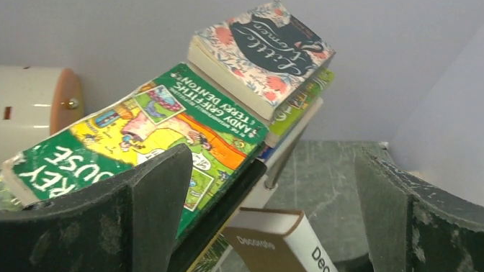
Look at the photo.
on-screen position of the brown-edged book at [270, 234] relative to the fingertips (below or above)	below
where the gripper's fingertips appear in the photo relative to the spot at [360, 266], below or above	above
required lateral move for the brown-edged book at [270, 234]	left
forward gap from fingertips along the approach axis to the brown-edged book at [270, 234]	39 millimeters
